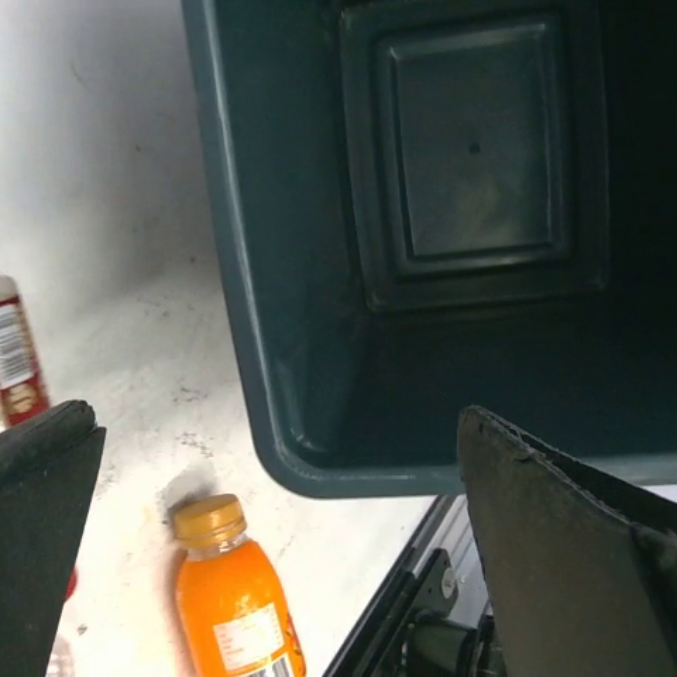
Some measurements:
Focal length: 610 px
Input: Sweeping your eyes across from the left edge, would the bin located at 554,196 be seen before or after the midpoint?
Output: after
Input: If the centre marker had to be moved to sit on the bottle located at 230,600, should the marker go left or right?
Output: left
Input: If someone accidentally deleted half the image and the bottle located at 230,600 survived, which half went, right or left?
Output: right
